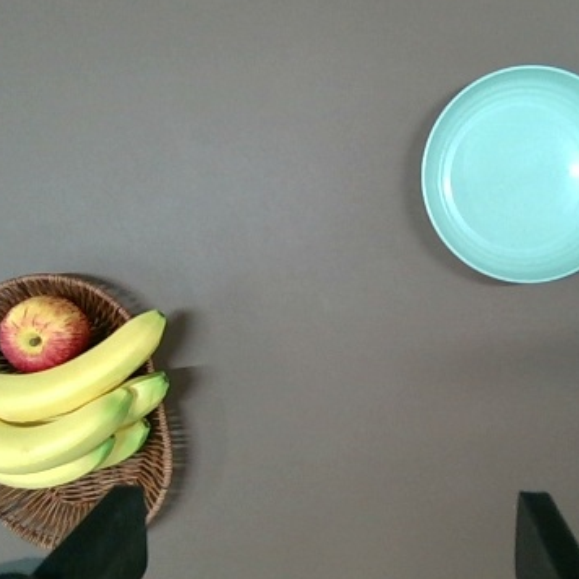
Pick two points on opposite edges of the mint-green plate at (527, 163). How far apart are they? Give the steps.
Real span ≈ 19.8 cm
Edge pixels: (529, 65), (529, 282)
Span in the image = 282 - 65 = 217 px
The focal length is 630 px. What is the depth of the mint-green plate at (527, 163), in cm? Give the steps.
Depth = focal length × real span / span in the image = 630 × 19.8 / 217 = 57.5 cm
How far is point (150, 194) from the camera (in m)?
0.61
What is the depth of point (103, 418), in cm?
54.5
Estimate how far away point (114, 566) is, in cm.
13.1
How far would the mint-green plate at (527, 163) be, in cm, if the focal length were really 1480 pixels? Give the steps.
Depth = focal length × real span / span in the image = 1480 × 19.8 / 217 = 135.0 cm
